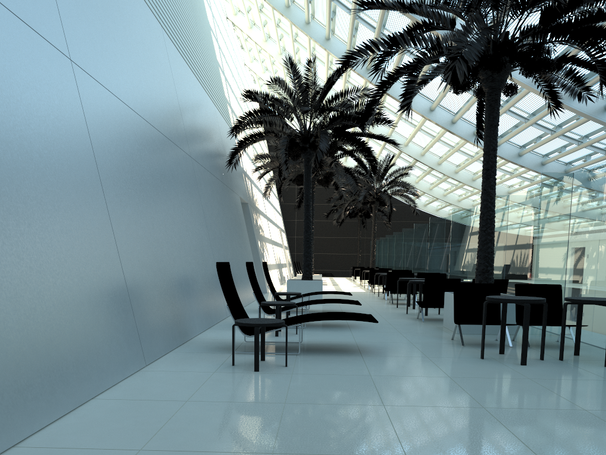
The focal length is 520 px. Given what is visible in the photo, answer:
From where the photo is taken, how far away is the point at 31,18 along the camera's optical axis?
200 inches

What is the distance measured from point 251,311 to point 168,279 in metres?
4.85

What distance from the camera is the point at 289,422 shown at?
3.61 m

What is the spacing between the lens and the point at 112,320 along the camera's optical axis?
500 cm

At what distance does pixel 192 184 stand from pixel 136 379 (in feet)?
19.2

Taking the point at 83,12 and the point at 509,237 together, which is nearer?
the point at 83,12

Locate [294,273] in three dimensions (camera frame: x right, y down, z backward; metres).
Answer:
(-0.62, 3.52, -39.49)

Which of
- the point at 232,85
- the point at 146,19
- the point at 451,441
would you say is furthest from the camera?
the point at 232,85

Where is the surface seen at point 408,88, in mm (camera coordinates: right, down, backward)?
(1567, -2031, -8218)

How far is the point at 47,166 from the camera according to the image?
4.57 metres

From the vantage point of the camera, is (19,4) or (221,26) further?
(221,26)

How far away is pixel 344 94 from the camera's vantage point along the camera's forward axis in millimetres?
15052

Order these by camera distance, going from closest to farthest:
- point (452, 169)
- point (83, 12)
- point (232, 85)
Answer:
point (83, 12) → point (232, 85) → point (452, 169)

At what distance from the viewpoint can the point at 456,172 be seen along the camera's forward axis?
26798mm

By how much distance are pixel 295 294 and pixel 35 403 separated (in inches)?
292

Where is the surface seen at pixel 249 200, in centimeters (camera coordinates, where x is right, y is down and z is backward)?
(-198, -95, -1975)

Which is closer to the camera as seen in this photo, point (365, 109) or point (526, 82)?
point (365, 109)

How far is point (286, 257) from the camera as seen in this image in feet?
113

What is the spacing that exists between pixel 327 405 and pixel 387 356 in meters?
2.41

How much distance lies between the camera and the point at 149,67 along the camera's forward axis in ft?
29.9

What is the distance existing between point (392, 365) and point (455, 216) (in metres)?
9.25

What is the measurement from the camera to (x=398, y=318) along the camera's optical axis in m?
10.7

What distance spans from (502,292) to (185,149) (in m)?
6.80
